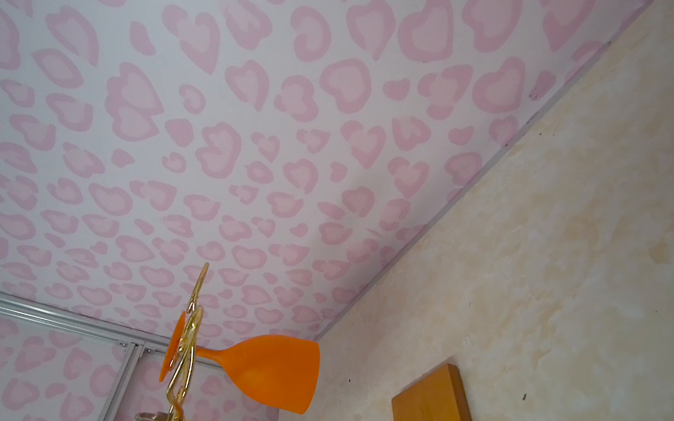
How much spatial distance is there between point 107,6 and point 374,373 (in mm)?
627

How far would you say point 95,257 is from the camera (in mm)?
735

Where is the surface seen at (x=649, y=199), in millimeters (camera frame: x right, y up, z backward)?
(293, 8, -324)

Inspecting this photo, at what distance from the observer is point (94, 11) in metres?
0.469

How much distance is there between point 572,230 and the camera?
379mm

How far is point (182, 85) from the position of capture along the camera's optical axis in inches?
20.50

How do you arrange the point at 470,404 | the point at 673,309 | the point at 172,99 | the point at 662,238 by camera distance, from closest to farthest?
the point at 673,309
the point at 662,238
the point at 470,404
the point at 172,99

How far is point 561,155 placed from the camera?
432mm

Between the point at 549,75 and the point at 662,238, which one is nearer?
the point at 662,238

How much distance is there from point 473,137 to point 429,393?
14.17 inches

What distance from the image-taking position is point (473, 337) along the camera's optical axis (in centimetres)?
43.4

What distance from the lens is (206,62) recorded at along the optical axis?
50.0 centimetres

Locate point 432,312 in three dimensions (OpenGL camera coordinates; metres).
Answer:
(0.147, -0.149, -0.522)

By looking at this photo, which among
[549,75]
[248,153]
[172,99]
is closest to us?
[549,75]

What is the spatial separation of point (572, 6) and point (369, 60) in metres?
0.248

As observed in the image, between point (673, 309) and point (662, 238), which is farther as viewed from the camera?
point (662, 238)

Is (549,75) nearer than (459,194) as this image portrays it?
Yes

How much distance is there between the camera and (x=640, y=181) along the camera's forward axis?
0.338 metres

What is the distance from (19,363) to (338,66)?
904 mm

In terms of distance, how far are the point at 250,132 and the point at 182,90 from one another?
0.349ft

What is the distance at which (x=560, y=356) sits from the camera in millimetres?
333

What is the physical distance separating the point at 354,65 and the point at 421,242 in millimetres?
296

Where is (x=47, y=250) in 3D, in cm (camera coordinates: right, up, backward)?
(-59.9, -8.0, -72.6)
